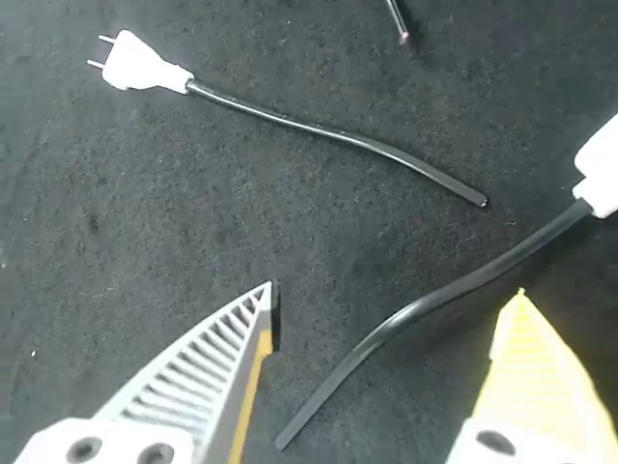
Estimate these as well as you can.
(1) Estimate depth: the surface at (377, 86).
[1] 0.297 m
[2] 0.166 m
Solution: [2]
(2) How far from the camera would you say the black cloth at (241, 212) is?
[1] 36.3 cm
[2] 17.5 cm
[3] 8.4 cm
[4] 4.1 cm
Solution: [2]
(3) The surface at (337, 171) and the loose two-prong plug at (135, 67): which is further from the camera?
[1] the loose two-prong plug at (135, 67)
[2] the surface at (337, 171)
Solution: [1]
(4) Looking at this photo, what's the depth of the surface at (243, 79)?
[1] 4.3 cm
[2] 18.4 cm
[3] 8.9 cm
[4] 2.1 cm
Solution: [2]
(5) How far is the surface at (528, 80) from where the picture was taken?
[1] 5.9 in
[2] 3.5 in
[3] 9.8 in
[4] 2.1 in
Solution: [1]
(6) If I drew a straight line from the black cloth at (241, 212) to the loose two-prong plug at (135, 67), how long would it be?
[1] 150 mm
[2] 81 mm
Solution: [2]
